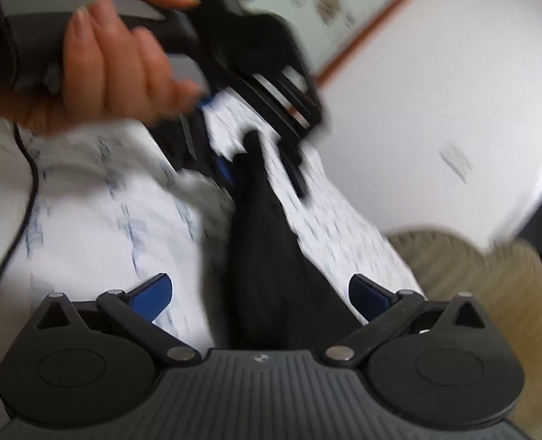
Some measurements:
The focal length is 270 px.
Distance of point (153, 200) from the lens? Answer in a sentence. The camera is separated from point (153, 200) by 0.219m.
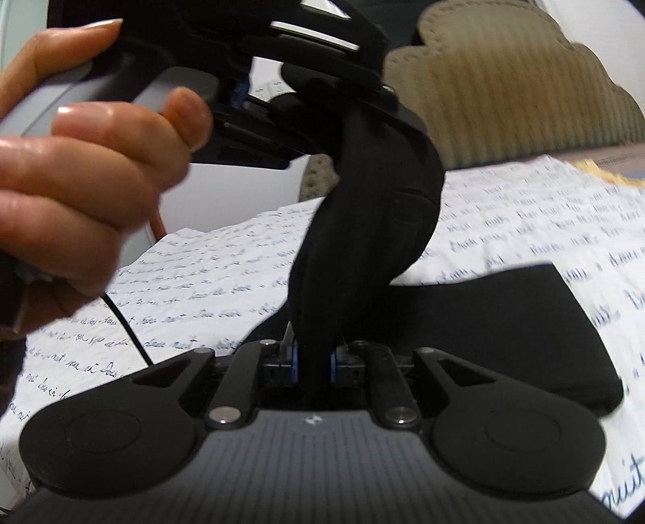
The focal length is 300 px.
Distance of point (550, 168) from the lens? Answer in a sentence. The camera is separated from point (550, 168) by 0.584m.
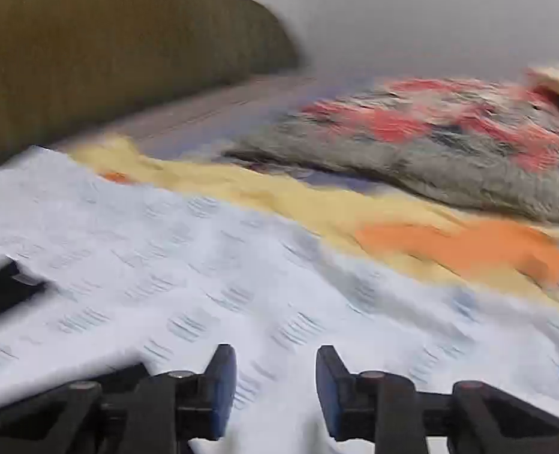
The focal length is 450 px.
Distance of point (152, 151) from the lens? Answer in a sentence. The camera is separated from point (152, 151) by 0.793m.
